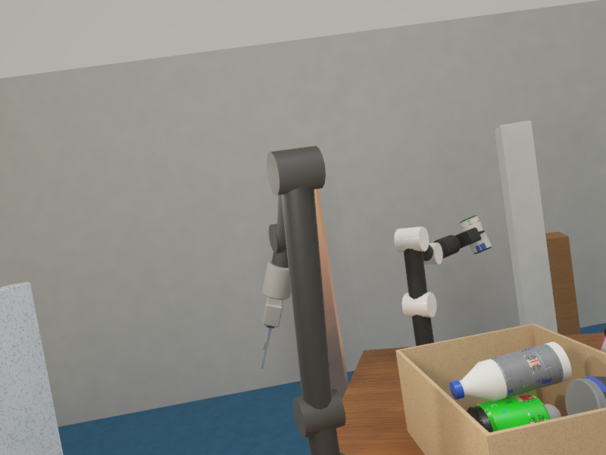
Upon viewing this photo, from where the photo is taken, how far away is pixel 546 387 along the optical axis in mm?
1095

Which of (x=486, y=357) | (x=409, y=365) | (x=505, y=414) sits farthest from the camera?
(x=486, y=357)

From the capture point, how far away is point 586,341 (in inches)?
56.67

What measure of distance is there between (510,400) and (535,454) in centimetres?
21.0

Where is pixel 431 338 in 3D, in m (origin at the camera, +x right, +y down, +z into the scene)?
(0.341, 0.295, 1.422)

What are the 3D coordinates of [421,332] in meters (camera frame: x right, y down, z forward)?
(0.314, 0.278, 1.417)

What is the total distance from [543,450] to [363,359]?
89.5 cm

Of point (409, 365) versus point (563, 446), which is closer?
point (563, 446)

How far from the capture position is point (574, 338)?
4.845ft

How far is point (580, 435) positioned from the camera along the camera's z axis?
703 mm

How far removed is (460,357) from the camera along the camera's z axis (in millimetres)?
1094

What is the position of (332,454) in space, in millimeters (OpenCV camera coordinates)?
(52, 392, 924)

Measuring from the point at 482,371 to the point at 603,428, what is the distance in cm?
21.3

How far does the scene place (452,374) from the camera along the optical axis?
109.3 cm

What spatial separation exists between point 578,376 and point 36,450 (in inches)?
69.15

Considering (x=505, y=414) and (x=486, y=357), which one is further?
(x=486, y=357)

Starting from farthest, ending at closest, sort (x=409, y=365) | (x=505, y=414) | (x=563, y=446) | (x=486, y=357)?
(x=486, y=357)
(x=409, y=365)
(x=505, y=414)
(x=563, y=446)

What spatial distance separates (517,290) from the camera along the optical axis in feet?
8.649

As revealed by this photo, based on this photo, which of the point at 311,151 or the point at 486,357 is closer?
the point at 311,151

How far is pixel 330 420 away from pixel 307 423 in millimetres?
41

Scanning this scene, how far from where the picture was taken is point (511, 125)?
2398 millimetres

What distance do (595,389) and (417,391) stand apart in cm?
31.2

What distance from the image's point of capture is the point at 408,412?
106.0cm
